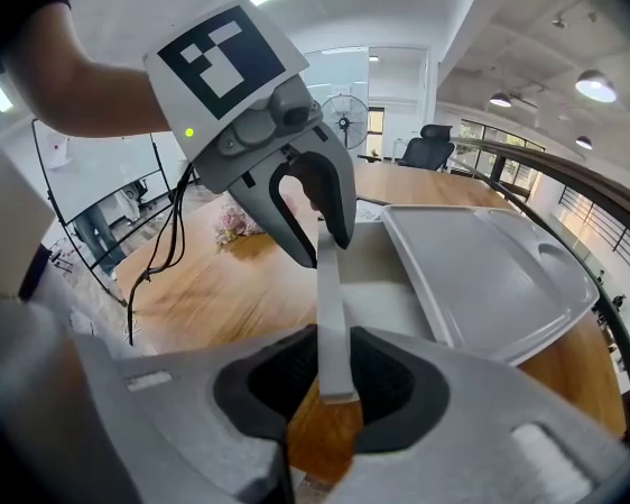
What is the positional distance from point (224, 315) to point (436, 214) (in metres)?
0.298

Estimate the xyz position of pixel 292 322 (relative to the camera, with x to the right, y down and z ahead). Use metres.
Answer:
(-0.027, 0.080, 0.185)

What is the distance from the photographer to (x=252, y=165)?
0.114 metres

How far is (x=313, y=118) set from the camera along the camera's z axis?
0.362ft

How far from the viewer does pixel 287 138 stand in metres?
0.114

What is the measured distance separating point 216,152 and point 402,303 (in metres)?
0.214

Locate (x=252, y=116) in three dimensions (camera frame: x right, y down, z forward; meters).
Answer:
(-0.045, -0.092, 0.094)

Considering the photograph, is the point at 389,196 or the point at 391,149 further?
the point at 391,149

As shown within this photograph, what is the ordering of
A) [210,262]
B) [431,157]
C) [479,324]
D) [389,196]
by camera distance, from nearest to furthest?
[479,324] < [210,262] < [389,196] < [431,157]

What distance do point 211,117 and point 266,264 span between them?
21.1cm

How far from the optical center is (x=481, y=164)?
12.039 ft

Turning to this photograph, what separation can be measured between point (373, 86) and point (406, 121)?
1.217 meters

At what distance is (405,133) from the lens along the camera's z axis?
11.380 ft

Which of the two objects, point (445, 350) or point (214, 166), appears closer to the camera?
point (445, 350)

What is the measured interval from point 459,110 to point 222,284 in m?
6.412

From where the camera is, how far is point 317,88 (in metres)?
2.234

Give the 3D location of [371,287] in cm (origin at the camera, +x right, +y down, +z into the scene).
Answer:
(6.4, 4.1, 18.3)

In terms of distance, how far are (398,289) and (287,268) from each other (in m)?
0.156

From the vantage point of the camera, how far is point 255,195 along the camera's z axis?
0.123m

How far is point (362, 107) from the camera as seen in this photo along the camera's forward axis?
2099 millimetres

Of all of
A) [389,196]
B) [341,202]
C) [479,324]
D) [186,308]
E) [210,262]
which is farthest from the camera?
[389,196]

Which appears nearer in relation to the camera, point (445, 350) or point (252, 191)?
point (445, 350)

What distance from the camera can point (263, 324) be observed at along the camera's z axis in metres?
0.185
